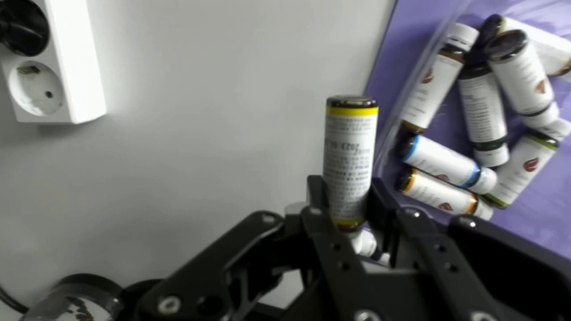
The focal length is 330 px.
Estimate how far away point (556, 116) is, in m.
0.227
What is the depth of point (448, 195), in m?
0.249
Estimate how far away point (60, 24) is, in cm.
22.9
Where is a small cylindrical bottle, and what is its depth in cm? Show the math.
Pixel: (350, 152)
Endpoints: (323, 160), (372, 164)
Apparent size = sqrt((372 - 323)^2 + (164 - 160)^2) = 49 px
Real size: about 2.3 cm
Distance = focal length * real size / apparent size = 330 * 2.3 / 49 = 15.5 cm
